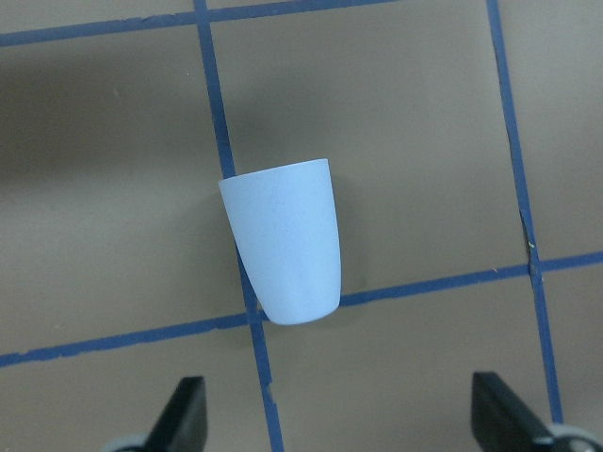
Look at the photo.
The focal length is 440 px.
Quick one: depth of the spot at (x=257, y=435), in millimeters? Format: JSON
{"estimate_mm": 347}
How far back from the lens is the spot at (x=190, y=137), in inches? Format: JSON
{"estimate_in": 13}
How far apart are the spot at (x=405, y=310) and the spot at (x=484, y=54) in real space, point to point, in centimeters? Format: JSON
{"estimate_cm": 22}
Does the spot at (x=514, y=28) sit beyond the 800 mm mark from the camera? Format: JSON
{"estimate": false}
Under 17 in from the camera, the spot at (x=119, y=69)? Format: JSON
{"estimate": true}
